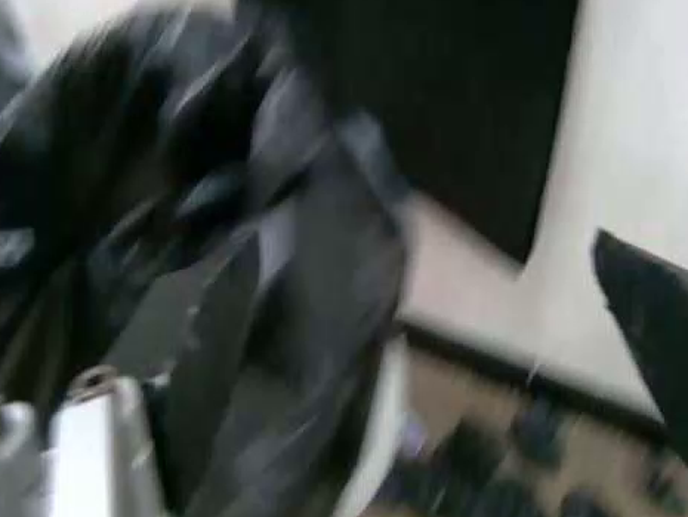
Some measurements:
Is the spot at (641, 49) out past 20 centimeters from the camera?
Yes.
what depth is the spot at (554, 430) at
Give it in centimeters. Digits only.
58.6
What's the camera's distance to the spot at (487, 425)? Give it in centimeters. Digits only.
61.4
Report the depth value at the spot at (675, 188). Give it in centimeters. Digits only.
40.2
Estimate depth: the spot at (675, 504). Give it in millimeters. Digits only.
522
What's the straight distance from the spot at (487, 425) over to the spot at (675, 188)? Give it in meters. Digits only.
0.315
